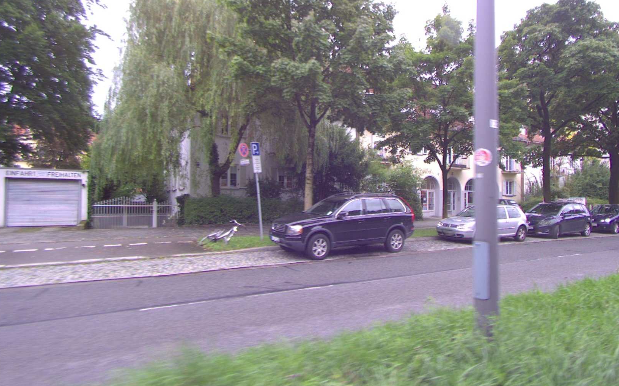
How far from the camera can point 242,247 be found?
1133 centimetres

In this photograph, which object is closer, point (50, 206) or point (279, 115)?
point (279, 115)

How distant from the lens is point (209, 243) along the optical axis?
1144 centimetres

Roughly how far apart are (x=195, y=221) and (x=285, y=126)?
6.32 metres

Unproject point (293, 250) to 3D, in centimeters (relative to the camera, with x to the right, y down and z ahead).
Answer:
(-45, 163, 1110)

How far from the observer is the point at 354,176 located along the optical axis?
23.0 meters

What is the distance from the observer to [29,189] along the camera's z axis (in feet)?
61.6

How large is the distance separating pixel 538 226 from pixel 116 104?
18083 mm

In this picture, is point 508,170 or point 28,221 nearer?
point 28,221

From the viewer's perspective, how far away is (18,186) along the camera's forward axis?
18549mm

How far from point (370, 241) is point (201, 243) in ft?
18.7

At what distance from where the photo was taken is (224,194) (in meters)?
19.4

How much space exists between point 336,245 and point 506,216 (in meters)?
7.28

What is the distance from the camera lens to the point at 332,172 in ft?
70.7

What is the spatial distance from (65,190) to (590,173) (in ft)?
150

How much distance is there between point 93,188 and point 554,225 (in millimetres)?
20550

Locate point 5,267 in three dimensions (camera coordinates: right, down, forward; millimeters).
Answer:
(-6574, 1560, 8491)

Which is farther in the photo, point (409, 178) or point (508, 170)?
point (508, 170)

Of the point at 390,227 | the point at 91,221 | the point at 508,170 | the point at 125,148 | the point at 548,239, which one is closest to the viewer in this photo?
the point at 390,227

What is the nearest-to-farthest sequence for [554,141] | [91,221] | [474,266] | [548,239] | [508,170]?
[474,266]
[548,239]
[91,221]
[554,141]
[508,170]

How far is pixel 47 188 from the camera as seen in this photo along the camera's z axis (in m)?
19.1

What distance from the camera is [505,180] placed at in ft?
117

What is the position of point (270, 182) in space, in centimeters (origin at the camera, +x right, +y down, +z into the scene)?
(-219, -57, 2138)
